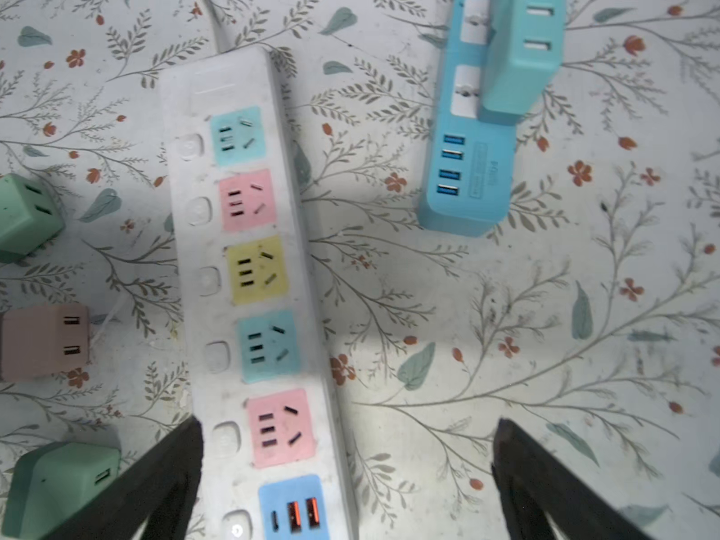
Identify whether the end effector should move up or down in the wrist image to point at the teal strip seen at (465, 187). Up, in its own frame.
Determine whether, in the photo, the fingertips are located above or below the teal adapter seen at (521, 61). The fingertips appear below the teal adapter seen at (521, 61) in the photo.
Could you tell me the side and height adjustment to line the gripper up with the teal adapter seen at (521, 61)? Roughly 0.084 m to the right and 0.103 m up.
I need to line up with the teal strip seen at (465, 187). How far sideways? Roughly 0.073 m to the right.
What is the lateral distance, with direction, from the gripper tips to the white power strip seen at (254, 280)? Best guess: 0.054 m to the left.
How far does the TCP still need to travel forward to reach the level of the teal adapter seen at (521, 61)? 0.106 m or so.
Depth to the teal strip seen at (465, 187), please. The camera is 0.183 m from the teal strip seen at (465, 187).
